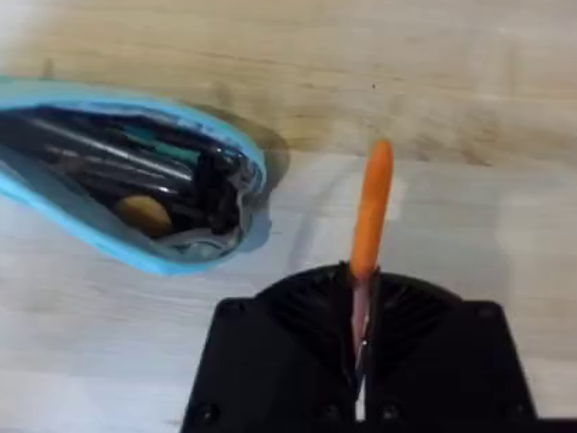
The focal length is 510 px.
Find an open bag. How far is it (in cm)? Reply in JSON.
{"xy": [114, 167], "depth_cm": 33.5}
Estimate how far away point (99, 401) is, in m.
0.382
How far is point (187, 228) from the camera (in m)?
0.346
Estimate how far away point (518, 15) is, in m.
0.360
